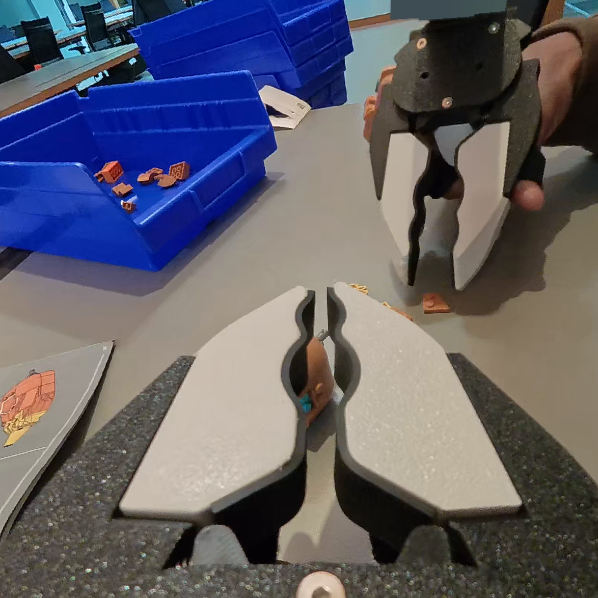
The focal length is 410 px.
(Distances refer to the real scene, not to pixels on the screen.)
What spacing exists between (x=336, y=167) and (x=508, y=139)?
25.0 cm

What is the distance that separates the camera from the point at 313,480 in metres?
0.19

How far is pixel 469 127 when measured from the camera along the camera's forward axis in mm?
249

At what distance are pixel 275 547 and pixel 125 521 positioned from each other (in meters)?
0.13

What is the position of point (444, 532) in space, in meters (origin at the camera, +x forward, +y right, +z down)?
(0.059, 0.022, 0.035)

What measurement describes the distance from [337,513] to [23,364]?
0.25 m

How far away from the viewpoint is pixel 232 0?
0.59m

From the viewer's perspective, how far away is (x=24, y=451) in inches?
8.72

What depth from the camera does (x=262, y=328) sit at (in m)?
0.10

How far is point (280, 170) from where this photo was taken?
484 mm

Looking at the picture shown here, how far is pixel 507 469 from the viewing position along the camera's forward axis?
6.6cm

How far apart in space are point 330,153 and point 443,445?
46.5 cm

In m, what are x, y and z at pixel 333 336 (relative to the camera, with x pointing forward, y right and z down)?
(0.126, 0.012, 0.012)

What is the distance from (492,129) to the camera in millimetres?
224

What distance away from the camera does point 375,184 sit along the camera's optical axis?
0.857 feet

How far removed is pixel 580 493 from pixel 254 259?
30.4cm

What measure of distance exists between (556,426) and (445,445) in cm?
14.5

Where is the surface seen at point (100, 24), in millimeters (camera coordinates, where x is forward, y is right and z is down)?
(5150, -2274, -3188)
